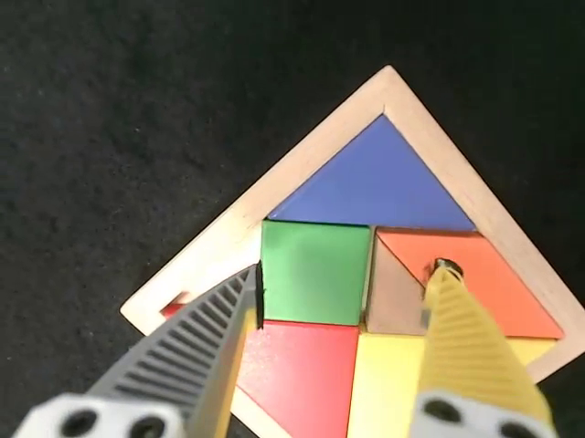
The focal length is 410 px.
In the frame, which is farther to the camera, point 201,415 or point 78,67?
point 78,67

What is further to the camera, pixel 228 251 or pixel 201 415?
pixel 228 251

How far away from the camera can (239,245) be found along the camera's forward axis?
13.5 centimetres

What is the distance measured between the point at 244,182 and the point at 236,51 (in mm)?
38

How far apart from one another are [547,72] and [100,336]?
0.168 meters

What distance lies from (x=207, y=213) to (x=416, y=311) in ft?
0.248

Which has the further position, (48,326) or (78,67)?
(48,326)

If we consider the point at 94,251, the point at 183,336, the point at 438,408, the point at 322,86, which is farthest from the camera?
the point at 94,251

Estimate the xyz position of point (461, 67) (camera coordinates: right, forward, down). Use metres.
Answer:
(0.050, 0.117, -0.041)

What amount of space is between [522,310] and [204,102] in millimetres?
122

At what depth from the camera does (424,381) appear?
0.084 meters

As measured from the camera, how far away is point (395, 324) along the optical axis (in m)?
0.139

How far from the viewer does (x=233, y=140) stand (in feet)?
0.412

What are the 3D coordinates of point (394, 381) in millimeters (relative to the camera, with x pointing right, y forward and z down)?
(39, 146, 59)

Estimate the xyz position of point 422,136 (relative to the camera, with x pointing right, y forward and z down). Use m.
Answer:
(0.041, 0.121, -0.023)

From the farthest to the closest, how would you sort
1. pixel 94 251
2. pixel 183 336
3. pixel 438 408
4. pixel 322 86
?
pixel 94 251 → pixel 322 86 → pixel 183 336 → pixel 438 408

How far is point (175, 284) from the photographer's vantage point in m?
0.139

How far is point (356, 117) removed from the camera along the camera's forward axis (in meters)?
0.120

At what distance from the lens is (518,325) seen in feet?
0.456

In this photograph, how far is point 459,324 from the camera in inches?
3.88

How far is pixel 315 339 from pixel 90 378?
8.8cm

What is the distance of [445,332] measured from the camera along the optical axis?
96 mm

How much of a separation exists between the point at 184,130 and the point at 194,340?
6.3 cm
